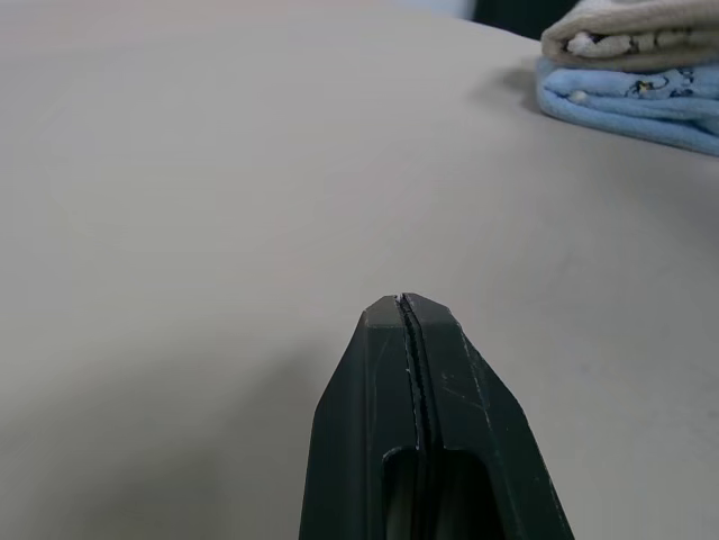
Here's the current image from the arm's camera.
Where in the image do you see any towel, and how far from the camera (in mm)? Don't guess: give "unknown" if it isn't shown. Answer: (629, 27), 322 millimetres
